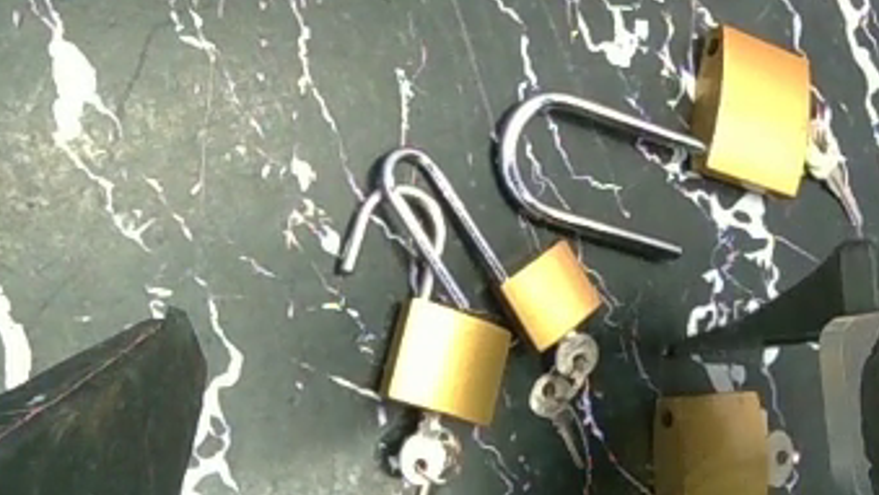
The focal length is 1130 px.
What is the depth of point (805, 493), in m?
0.434
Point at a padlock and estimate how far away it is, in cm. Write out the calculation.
Pixel: (753, 79)
Opposite edges: (741, 185), (762, 41)
Size in the image = √((762 - 741)² + (185 - 41)²) = 146 px
Actual size ≈ 5.6 cm
Depth = focal length × actual size / size in the image = 1130 × 5.6 / 146 = 43.3 cm
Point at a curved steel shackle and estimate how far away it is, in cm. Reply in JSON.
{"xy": [561, 104], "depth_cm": 38.6}
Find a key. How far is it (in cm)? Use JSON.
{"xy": [820, 159], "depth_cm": 45.5}
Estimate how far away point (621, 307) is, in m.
0.395
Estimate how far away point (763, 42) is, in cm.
43.1
